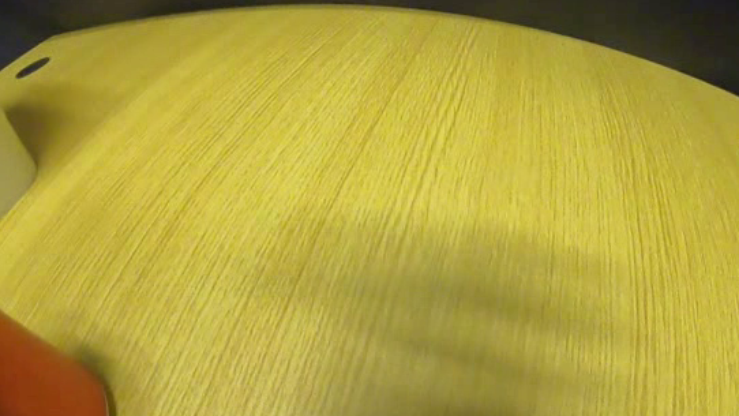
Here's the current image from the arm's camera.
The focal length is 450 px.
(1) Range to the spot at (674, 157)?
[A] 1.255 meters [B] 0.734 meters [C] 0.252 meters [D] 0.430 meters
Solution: C
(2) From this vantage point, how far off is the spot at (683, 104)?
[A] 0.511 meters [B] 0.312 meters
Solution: B
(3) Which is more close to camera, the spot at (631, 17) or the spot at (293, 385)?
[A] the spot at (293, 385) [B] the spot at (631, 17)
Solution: A
